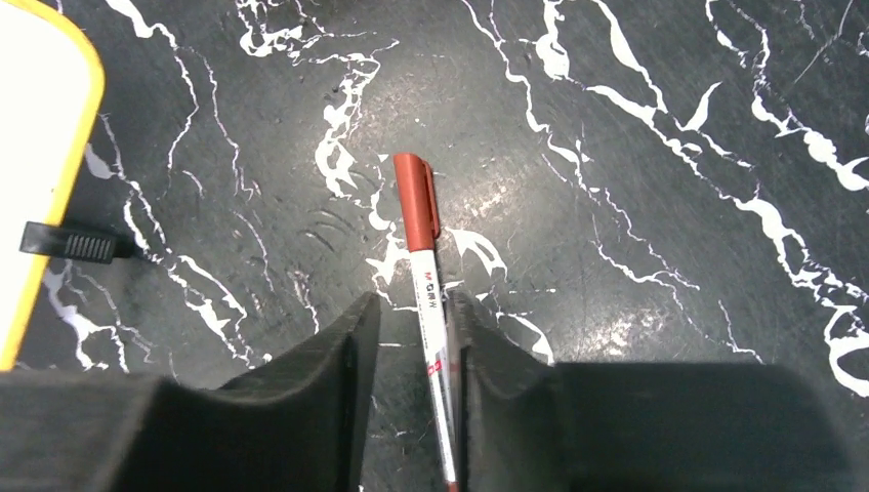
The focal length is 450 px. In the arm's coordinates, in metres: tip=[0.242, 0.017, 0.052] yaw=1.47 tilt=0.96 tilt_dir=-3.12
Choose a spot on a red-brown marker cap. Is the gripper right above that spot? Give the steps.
Red-brown marker cap: at (411, 168)
Spot straight below the gripper: (431, 299)
Error right in the image ~ -0.007 m
Error up in the image ~ 0.055 m
Image right, in the arm's axes = (cos(yaw), sin(yaw)) = (cos(1.47), sin(1.47)) = (0.101, 0.995)
Image up, in the arm's axes = (-sin(yaw), cos(yaw)) = (-0.995, 0.101)
Move = error right * image right + error up * image up = -0.007 * (0.101, 0.995) + 0.055 * (-0.995, 0.101) = (-0.055, -0.001) m
New position = tip + move = (0.242, 0.017) + (-0.055, -0.001) = (0.187, 0.016) m
Distance to move = sqrt((-0.055)**2 + (-0.001)**2) = 0.055 m
Lined up (within 0.02 m)? 0.055 >= 0.02, so no
